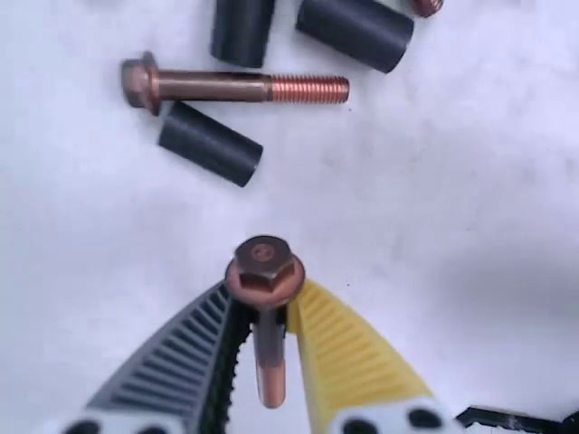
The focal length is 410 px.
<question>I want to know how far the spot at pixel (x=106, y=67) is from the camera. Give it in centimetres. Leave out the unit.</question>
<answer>14.4</answer>
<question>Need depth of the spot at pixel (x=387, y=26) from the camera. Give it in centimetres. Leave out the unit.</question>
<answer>12.8</answer>
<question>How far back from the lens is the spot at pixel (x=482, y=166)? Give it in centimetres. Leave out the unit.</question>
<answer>16.5</answer>
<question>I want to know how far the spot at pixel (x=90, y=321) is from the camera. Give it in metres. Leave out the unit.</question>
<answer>0.196</answer>
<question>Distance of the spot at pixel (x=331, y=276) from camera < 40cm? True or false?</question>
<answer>True.</answer>
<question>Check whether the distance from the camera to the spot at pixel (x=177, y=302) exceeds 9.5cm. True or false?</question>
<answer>True.</answer>
